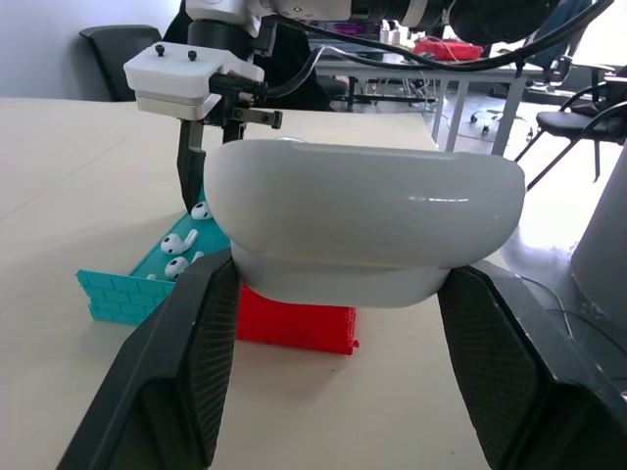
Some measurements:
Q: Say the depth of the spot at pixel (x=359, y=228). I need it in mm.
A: Around 70 millimetres.
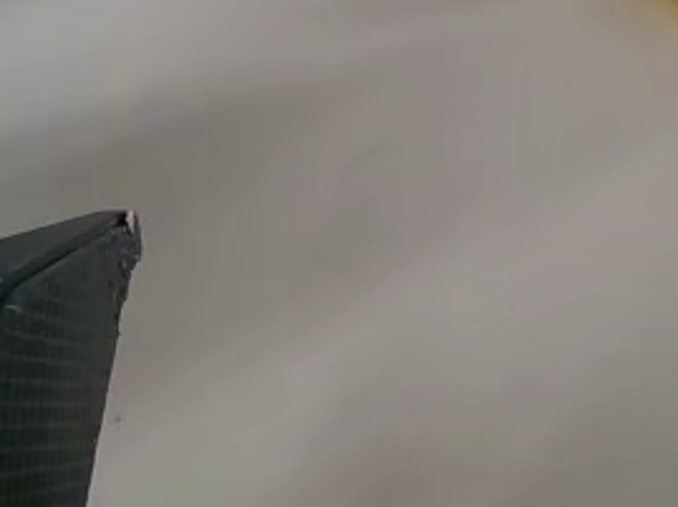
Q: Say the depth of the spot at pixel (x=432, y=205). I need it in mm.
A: Around 285 millimetres.
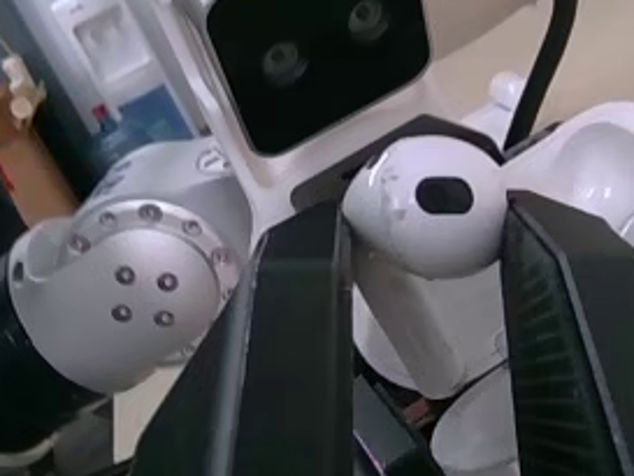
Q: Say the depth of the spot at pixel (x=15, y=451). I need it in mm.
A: Around 288 millimetres.
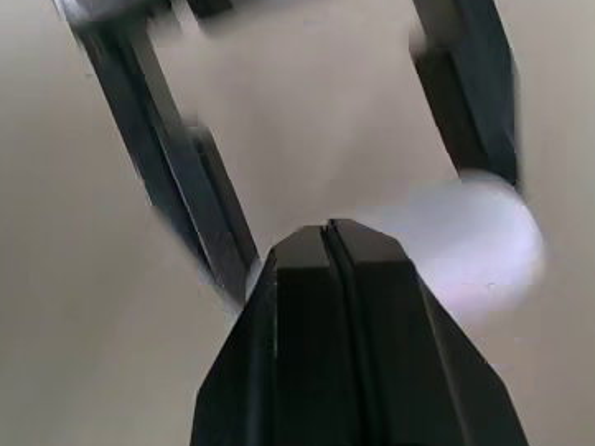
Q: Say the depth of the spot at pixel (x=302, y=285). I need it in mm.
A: Around 73 millimetres.
